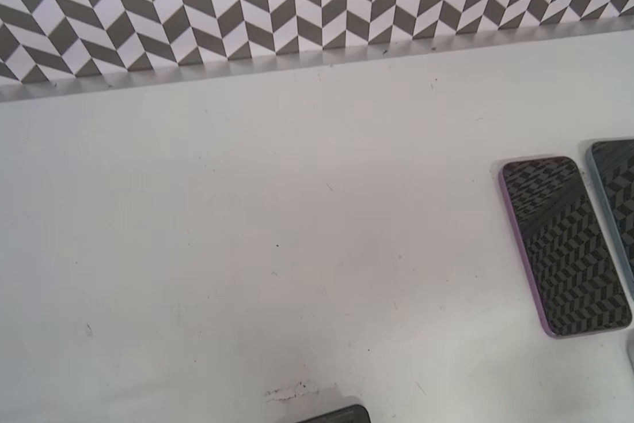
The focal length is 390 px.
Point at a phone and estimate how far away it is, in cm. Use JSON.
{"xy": [565, 252], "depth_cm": 32.1}
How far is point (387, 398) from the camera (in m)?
0.281
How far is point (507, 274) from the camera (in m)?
0.319
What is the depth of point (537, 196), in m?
0.337
